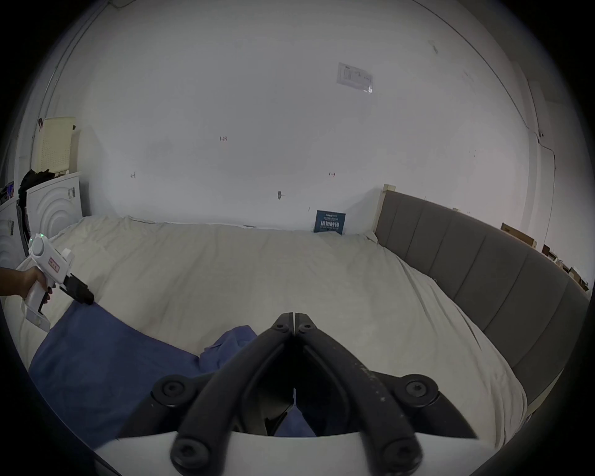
Of pixel <327, 370> and pixel <161, 129>, the one farther from the camera is pixel <161, 129>.
Of pixel <227, 305> and pixel <370, 99>, the one farther from the camera is pixel <370, 99>.
Of pixel <433, 298> and pixel <160, 136>, the one farther from the camera is pixel <160, 136>.
The estimated distance from pixel <161, 129> to pixel <370, 99> is 124.1 centimeters.
Pixel <281, 177> is at a depth of 90.5 centimeters.
